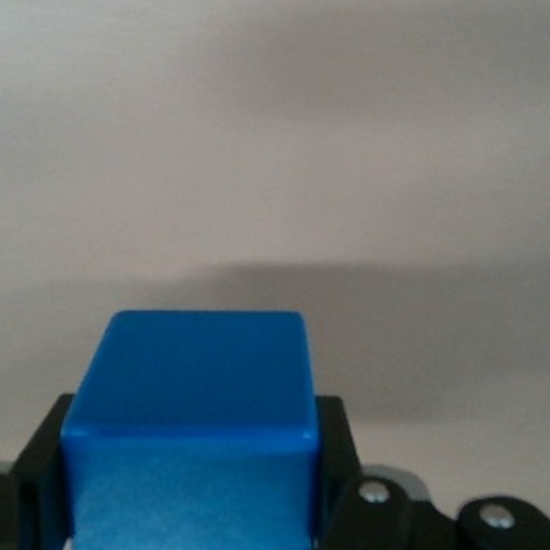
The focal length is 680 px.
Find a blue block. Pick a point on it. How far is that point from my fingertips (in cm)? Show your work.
Where the fingertips would meet: at (204, 433), depth ~ 16.4 cm
Blue block: at (192, 421), depth ~ 12.7 cm
Forward = object depth - fingertip depth = 12.7 - 16.4 = -3.7 cm
Right of the fingertips ~ 0.0 cm
Down from the fingertips ~ -1.6 cm
Straight-line distance = sqrt(forward**2 + right**2 + down**2) = sqrt((-3.7)**2 + 0.0**2 + (-1.6)**2) = 4.0 cm
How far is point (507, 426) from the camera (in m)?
0.21
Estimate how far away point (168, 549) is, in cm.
12.9
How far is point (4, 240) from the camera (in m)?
0.21
